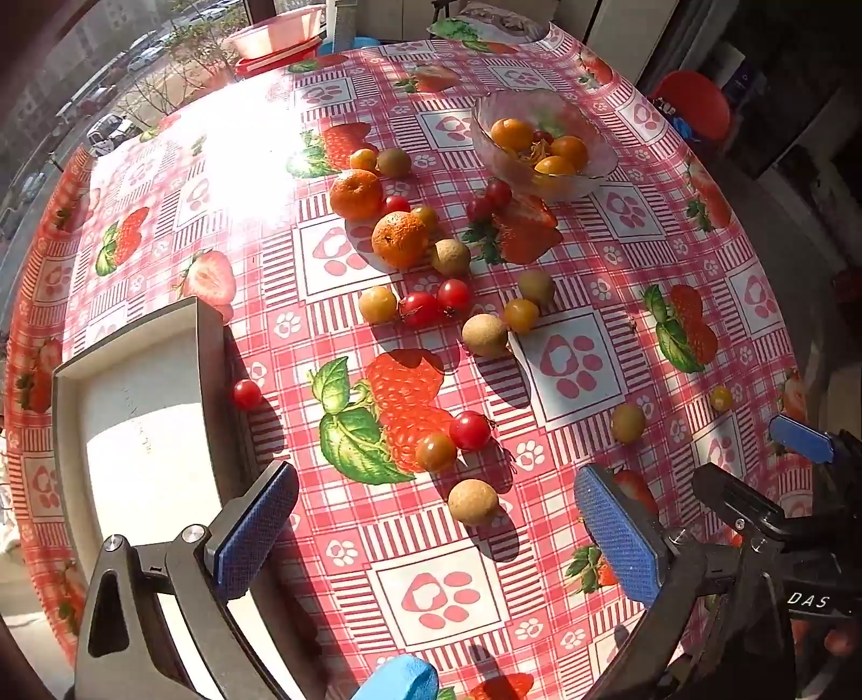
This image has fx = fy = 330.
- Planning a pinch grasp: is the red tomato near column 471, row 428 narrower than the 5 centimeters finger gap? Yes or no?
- Yes.
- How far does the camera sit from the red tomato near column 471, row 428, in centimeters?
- 17.3 centimeters.
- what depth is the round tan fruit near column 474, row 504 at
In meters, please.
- 0.159 meters.
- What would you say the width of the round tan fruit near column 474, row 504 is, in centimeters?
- 2.7 centimeters.
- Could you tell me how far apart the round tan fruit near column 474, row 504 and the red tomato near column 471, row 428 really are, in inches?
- 1.6 inches.
